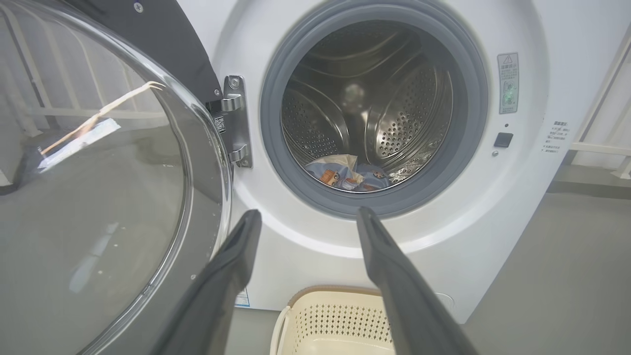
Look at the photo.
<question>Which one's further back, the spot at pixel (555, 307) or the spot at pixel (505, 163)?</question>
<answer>The spot at pixel (555, 307)</answer>
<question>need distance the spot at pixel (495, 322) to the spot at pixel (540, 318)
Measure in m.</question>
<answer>0.120 metres</answer>
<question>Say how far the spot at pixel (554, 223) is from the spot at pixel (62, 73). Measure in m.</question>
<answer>1.317 metres</answer>
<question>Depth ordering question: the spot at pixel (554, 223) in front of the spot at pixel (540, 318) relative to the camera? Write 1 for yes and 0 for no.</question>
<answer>0</answer>
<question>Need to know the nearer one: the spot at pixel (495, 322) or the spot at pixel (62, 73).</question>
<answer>The spot at pixel (62, 73)</answer>
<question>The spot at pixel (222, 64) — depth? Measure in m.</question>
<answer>0.304 metres</answer>
